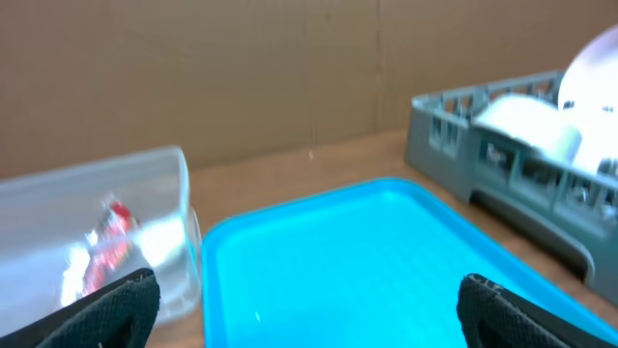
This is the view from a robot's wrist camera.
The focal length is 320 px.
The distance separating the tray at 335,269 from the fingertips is 259 mm.
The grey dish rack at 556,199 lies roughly 334 mm from the fingertips.
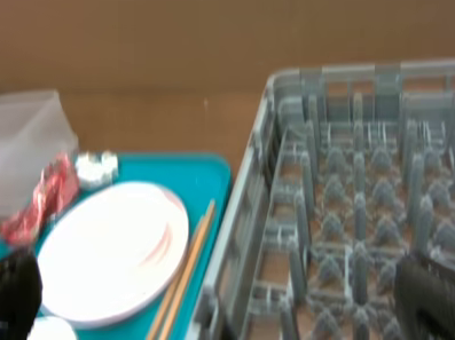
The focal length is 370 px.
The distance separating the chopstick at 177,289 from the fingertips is 322 mm.
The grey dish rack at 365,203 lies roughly 344 mm from the fingertips.
